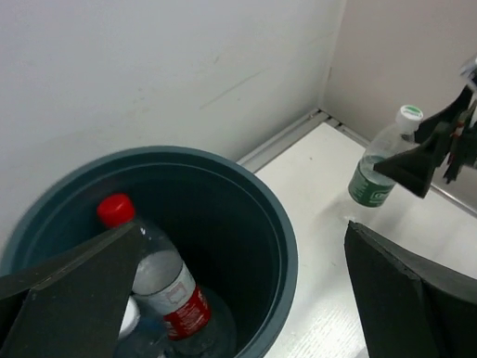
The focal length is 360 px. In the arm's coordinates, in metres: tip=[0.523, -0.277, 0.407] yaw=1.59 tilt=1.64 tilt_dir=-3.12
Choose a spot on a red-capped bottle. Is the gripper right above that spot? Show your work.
Red-capped bottle: at (164, 283)
Spot straight below the gripper: (233, 353)
Error right in the picture ≈ -0.064 m
Error up in the picture ≈ 0.074 m
Picture right, in the arm's axes = (cos(yaw), sin(yaw)) = (cos(1.59), sin(1.59)) = (-0.019, 1.000)
Picture up, in the arm's axes = (-sin(yaw), cos(yaw)) = (-1.000, -0.019)
Move = error right × picture right + error up × picture up = -0.064 × (-0.019, 1.000) + 0.074 × (-1.000, -0.019) = (-0.073, -0.065) m
Target = tip + move = (0.523, -0.277) + (-0.073, -0.065) = (0.450, -0.342) m
Length of the move = √((-0.073)² + (-0.065)²) = 0.098 m
Lined up (within 0.02 m)? 0.098 ≥ 0.02, so no
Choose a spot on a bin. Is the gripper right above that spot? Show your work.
Bin: at (228, 226)
Spot straight below the gripper: (233, 353)
Error right in the picture ≈ -0.008 m
Error up in the picture ≈ 0.154 m
Picture right, in the arm's axes = (cos(yaw), sin(yaw)) = (cos(1.59), sin(1.59)) = (-0.019, 1.000)
Picture up, in the arm's axes = (-sin(yaw), cos(yaw)) = (-1.000, -0.019)
Move = error right × picture right + error up × picture up = -0.008 × (-0.019, 1.000) + 0.154 × (-1.000, -0.019) = (-0.154, -0.011) m
Target = tip + move = (0.523, -0.277) + (-0.154, -0.011) = (0.369, -0.288) m
Length of the move = √((-0.154)² + (-0.011)²) = 0.154 m
Lined up (within 0.02 m)? 0.154 ≥ 0.02, so no
